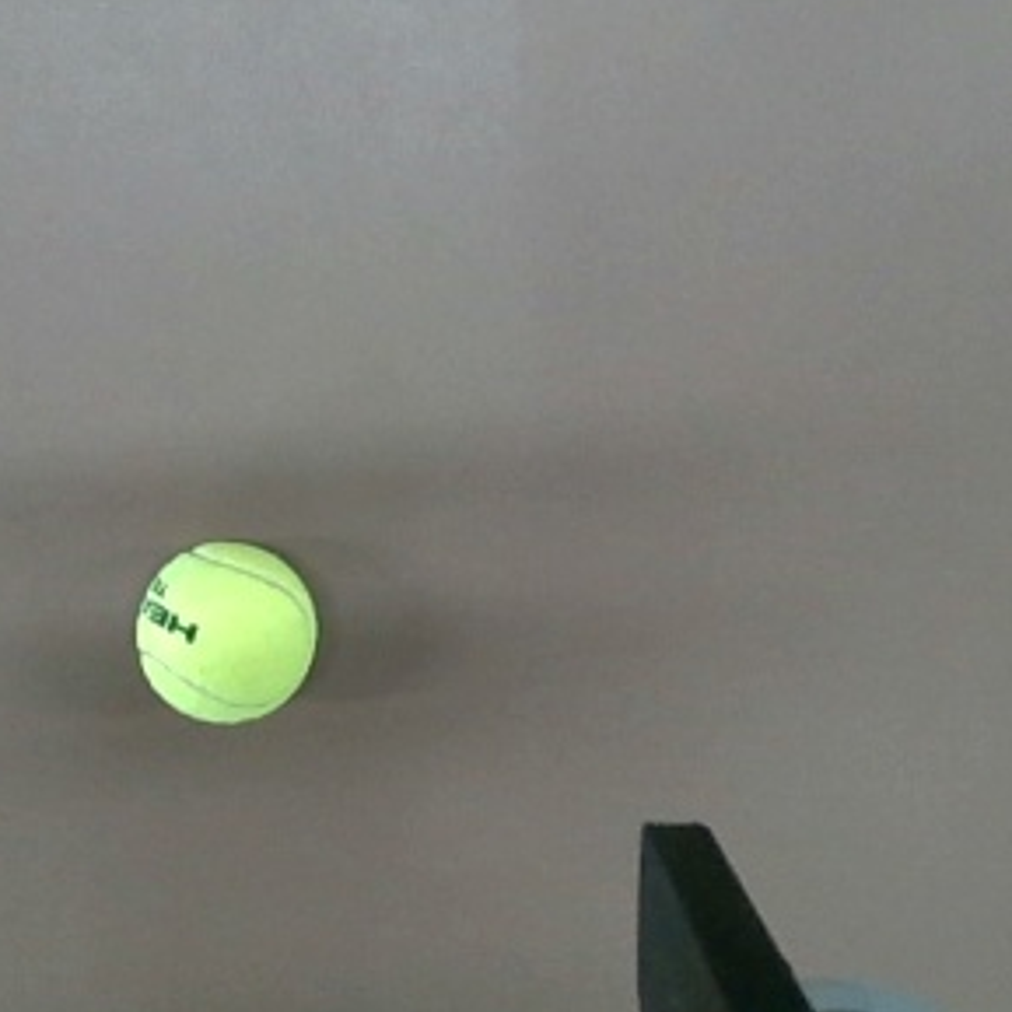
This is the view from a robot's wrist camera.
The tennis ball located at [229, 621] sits 47.4 cm from the camera.
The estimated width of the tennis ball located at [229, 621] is 6.4 cm.
